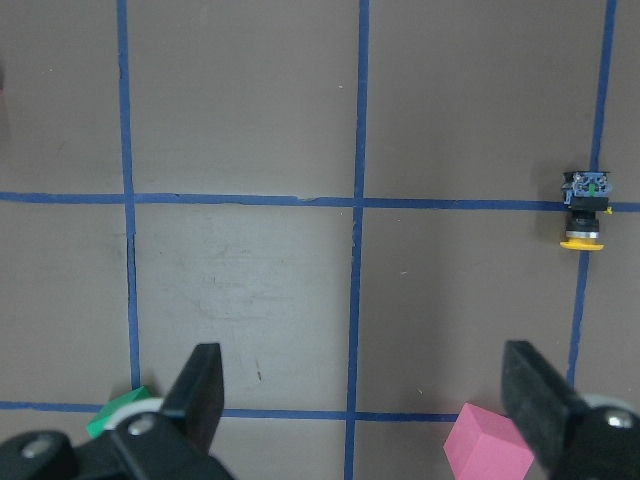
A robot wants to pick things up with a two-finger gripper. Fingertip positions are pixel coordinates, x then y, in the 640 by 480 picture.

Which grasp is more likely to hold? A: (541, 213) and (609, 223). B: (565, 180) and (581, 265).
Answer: A

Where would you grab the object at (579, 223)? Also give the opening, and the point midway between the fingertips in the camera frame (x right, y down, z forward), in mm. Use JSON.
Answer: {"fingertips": [[570, 252], [589, 164]], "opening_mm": 90, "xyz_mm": [255, -29, 472]}

